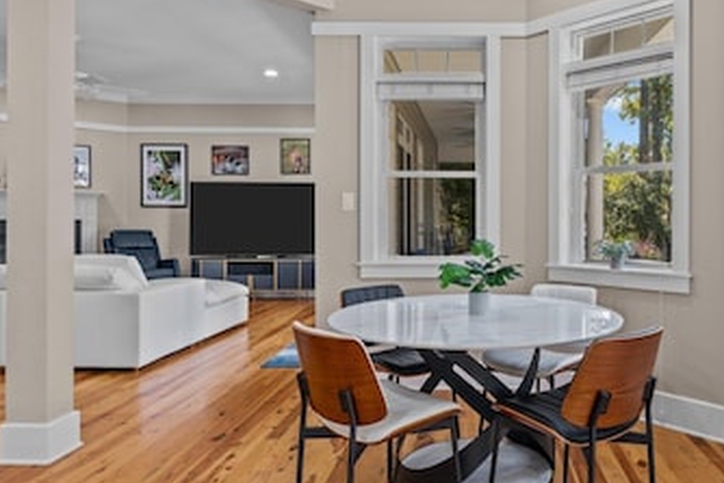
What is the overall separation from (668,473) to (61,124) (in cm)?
323

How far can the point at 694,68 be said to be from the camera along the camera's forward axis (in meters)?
2.92

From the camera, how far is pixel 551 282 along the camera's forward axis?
12.3 feet

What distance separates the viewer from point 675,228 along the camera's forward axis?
303 centimetres

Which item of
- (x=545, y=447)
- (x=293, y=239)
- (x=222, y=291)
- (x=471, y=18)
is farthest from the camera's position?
(x=293, y=239)

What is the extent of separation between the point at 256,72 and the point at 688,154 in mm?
5581

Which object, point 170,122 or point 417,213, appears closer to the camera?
point 417,213

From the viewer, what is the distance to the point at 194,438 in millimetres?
3428

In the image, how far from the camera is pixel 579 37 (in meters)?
3.60

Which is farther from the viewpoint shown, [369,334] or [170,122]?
[170,122]

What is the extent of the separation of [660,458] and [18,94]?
3401 millimetres

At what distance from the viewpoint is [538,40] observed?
375cm

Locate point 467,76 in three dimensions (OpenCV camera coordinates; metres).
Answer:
(0.70, -1.07, 3.96)

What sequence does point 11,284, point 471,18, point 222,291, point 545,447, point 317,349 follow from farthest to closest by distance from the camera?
point 222,291 → point 471,18 → point 11,284 → point 545,447 → point 317,349

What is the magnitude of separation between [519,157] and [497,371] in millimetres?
1574

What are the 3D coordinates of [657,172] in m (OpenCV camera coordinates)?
(1.66, -0.39, 3.23)

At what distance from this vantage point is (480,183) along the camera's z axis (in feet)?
13.3

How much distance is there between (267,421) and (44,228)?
1474mm

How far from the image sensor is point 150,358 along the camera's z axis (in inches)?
201

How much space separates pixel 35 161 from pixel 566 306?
251cm

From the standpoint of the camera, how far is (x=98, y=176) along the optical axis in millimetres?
9108

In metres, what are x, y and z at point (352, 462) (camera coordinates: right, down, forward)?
(-0.01, 0.69, 1.98)

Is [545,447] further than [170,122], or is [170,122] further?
[170,122]
